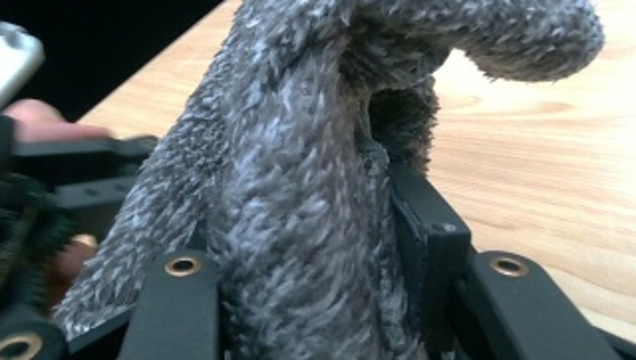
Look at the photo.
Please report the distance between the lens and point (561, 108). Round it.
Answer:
Its depth is about 10in.
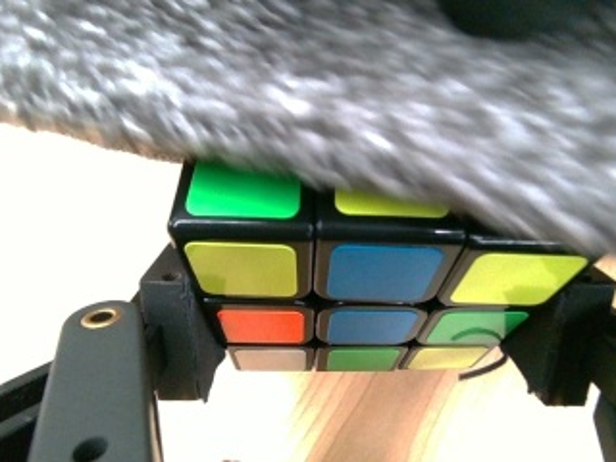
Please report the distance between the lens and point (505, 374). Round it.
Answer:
Its depth is about 5in.
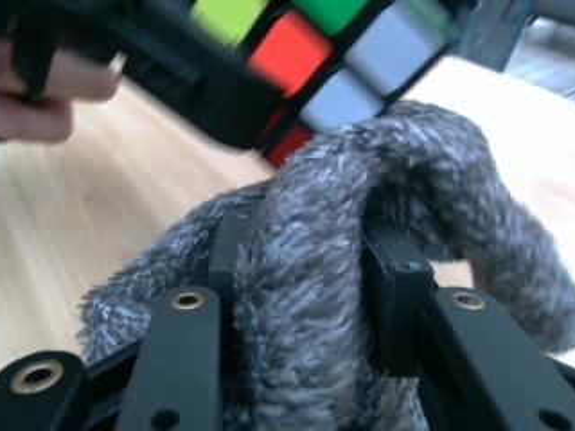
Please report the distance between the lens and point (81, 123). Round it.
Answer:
Its depth is about 12in.
